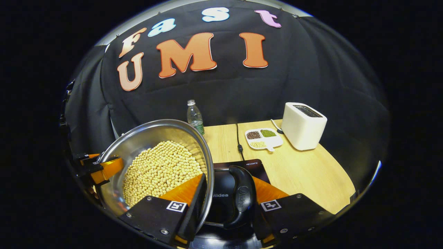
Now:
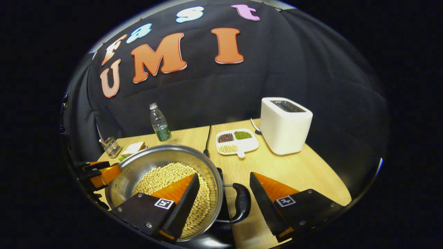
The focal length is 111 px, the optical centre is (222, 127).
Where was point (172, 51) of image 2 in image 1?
[202, 50]
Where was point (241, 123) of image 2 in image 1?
[263, 123]
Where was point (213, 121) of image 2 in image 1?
[237, 120]
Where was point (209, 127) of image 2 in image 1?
[235, 125]
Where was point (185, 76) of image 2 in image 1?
[214, 76]
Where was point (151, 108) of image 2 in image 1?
[189, 104]
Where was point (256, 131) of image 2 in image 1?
[278, 130]
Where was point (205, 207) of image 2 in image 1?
hidden
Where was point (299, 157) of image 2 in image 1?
[315, 153]
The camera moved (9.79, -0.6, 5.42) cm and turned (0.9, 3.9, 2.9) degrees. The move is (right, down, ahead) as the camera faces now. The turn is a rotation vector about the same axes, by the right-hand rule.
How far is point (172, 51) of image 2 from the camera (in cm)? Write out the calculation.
In image 1: (202, 50)
Lens distortion: too large to triangulate
Estimated depth: about 40.1 cm
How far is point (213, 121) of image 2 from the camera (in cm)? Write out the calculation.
In image 1: (237, 120)
Lens distortion: small
Corrected for the turn = (237, 120) rotated by (-0.9, -3.9, -2.9) degrees = (229, 121)
Parallax in x = 229 - 213 = 16 px
Pixels from centre = 229 - 222 = 7 px
Depth = (focal length * move right - pixels from centre * move ahead) / parallax = (111 * 9.79 - 7 * 5.42) / 16 = (1086.69 - 37.94) / 16 = 1048.75 / 16 = 65.5 cm
